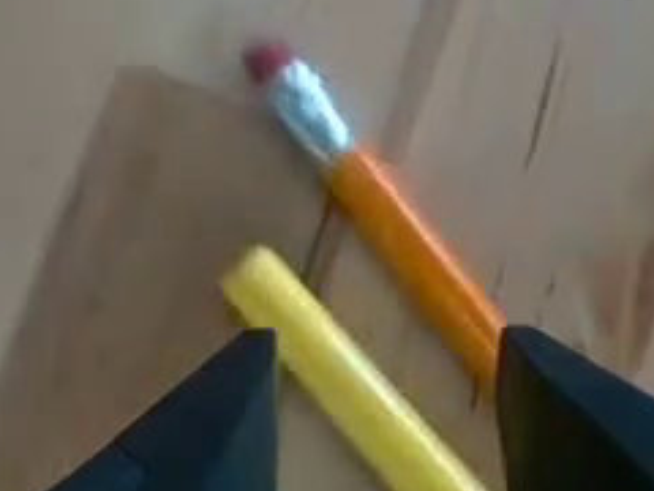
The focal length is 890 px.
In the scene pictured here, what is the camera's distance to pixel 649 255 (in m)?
0.132

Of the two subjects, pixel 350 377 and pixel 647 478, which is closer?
pixel 647 478

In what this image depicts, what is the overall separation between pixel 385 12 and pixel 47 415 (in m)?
0.076

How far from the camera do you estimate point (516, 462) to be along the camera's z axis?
9.5 centimetres

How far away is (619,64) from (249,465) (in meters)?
0.086

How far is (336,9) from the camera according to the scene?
13.0 cm

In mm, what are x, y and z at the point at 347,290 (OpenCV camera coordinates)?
(3, 6, 129)

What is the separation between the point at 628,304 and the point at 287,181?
53 millimetres

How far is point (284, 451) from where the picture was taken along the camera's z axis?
0.128 metres

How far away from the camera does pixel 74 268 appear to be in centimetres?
12.7

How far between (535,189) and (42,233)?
0.072m

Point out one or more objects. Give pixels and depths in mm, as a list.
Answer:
- orange pencil (404, 257): 127 mm

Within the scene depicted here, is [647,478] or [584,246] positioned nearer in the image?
[647,478]

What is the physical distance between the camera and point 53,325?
12.6cm

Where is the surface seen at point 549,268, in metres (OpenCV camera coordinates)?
(0.033, 0.003, 0.131)

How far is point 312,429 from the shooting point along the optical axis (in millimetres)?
128

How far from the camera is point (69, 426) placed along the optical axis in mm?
126
